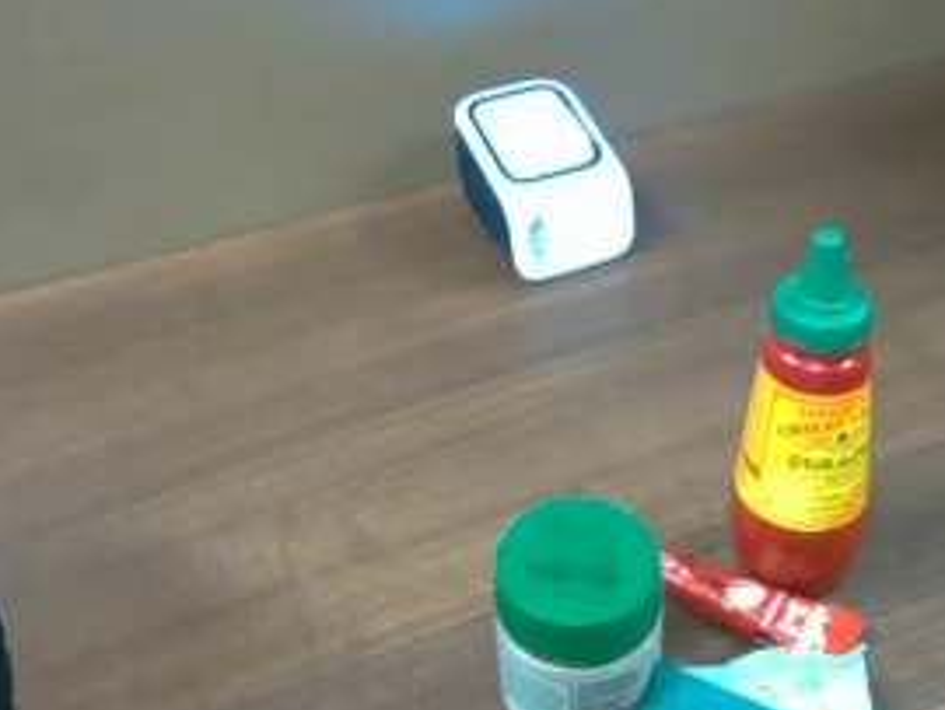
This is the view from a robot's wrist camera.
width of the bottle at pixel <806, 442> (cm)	5
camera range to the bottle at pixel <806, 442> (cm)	47
